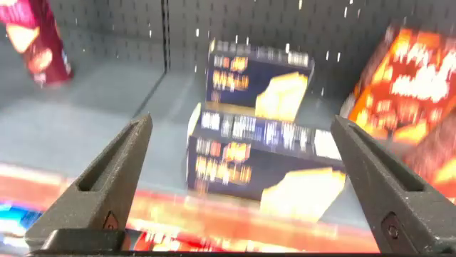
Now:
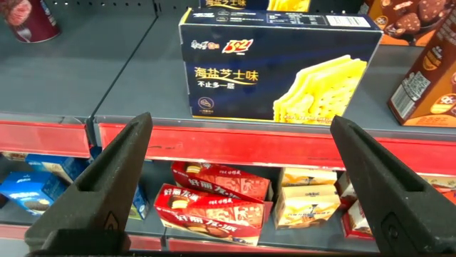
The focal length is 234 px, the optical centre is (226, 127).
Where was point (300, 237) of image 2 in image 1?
out of view
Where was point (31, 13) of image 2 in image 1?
[51, 63]
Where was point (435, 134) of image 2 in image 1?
hidden
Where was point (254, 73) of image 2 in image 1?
[248, 172]
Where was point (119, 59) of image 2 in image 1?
[125, 116]
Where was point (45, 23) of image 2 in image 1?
[62, 69]
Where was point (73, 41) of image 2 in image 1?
[84, 89]
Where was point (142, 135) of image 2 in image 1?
on the gripper
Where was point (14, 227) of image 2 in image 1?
out of view
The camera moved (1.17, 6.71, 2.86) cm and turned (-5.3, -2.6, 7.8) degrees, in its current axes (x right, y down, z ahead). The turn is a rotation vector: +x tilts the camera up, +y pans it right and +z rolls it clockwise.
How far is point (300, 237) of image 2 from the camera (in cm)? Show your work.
In image 1: out of view, so can't triangulate
Depth by eye ≈ 54.0 cm
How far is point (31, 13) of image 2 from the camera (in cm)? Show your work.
In image 1: (51, 63)
Lens distortion: small
Corrected for the turn = (51, 63) rotated by (5.3, 2.6, -7.8) degrees = (55, 65)
Disparity in y = 65 - 13 = 52 px
Pixels from centre = 65 - 127 = -62 px
Depth = (focal length × move down - pixels from centre × move ahead) / disparity = (234 × 6.71 - (-62) × 2.86) / 52 = (1570.14 - (-177.32)) / 52 = 1747.46 / 52 = 33.6 cm
